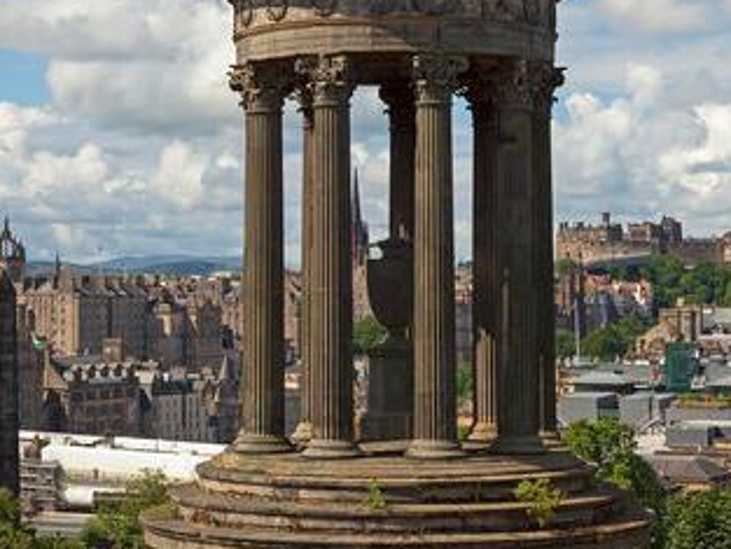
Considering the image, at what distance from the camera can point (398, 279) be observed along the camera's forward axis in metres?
25.9

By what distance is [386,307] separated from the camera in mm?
25829

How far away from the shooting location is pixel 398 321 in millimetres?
25894

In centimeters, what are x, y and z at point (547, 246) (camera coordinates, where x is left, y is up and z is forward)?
(-249, 38, 2533)

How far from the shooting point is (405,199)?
2673cm

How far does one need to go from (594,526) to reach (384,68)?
705 centimetres

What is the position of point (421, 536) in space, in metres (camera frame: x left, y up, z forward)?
(-0.67, -3.10, 22.07)

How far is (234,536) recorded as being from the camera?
22.6 m

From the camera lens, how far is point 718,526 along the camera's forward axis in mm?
48488

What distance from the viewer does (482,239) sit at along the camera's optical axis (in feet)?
82.7

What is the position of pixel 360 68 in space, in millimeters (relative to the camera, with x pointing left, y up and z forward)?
(65, 2840, 25552)

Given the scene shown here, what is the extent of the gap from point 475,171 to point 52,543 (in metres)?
56.0

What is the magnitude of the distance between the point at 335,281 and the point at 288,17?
3514mm

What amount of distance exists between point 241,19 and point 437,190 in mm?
3781

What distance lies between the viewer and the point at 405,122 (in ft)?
87.9

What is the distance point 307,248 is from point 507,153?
3011 mm

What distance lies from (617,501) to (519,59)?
5.91m

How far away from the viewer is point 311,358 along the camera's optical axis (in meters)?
23.8
